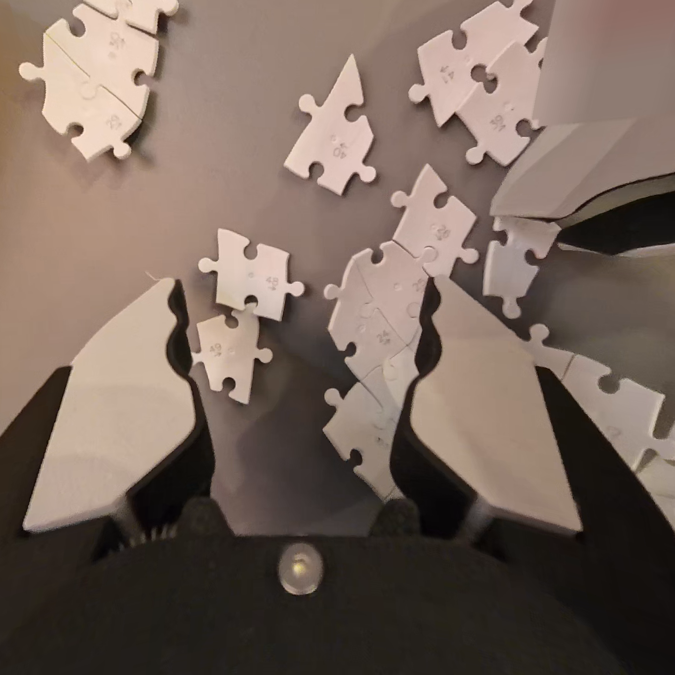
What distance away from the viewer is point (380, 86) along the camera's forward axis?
124 millimetres

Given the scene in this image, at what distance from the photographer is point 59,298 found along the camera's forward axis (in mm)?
141

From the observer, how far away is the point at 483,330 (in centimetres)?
10.1

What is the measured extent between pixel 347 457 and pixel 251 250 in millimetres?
95

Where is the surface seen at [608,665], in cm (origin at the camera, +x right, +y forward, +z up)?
(2.9, 4.8, -3.5)

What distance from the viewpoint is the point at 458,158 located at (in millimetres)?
133

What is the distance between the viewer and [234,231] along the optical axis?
13.6 cm

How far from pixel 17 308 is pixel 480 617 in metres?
0.179

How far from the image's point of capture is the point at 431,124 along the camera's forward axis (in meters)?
0.129

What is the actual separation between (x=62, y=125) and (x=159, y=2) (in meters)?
0.052

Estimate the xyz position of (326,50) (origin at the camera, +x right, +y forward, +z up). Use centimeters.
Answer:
(-0.5, 12.0, 9.8)

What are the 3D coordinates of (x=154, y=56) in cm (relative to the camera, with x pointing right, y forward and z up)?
(-6.2, 11.4, 9.6)

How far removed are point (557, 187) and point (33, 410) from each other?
12.7cm

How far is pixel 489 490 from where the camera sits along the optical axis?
0.067 metres

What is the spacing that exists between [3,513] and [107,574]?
0.024m

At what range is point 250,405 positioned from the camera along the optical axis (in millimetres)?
158

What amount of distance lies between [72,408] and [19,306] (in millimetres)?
107

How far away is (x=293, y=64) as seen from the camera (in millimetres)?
120
